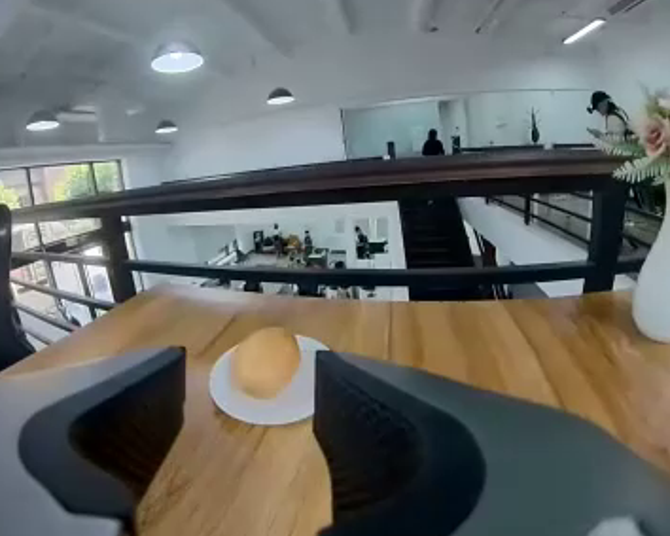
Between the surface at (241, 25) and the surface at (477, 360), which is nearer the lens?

the surface at (477, 360)

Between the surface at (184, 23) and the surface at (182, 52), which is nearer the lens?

the surface at (182, 52)

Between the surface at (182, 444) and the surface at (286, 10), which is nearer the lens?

the surface at (182, 444)

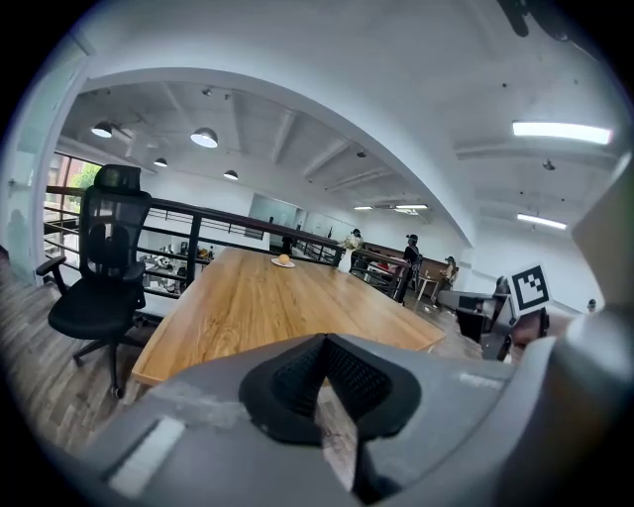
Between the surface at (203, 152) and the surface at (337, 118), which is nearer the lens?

the surface at (337, 118)

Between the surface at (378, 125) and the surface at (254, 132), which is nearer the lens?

the surface at (378, 125)

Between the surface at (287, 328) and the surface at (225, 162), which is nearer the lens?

the surface at (287, 328)

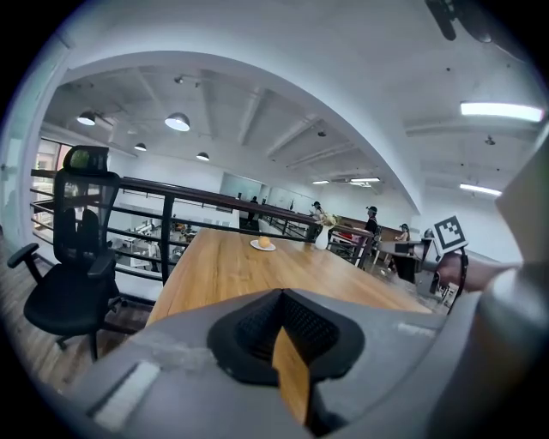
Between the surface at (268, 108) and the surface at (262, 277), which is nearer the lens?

the surface at (262, 277)

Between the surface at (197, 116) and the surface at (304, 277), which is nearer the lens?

the surface at (304, 277)

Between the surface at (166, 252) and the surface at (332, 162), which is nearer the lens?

the surface at (166, 252)

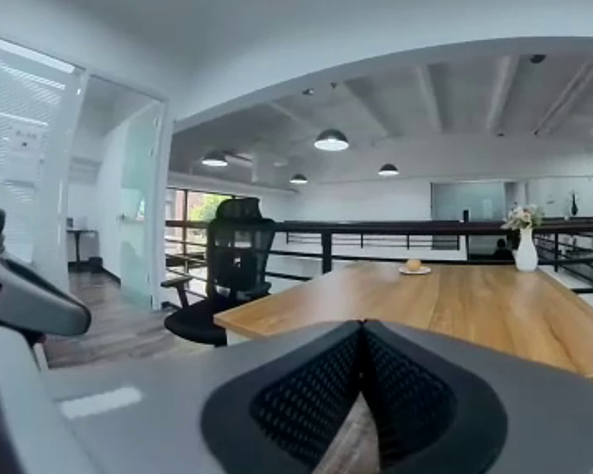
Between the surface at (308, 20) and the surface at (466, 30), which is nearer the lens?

the surface at (466, 30)

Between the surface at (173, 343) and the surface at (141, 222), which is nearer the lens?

the surface at (173, 343)

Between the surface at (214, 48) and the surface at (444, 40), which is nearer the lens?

the surface at (444, 40)

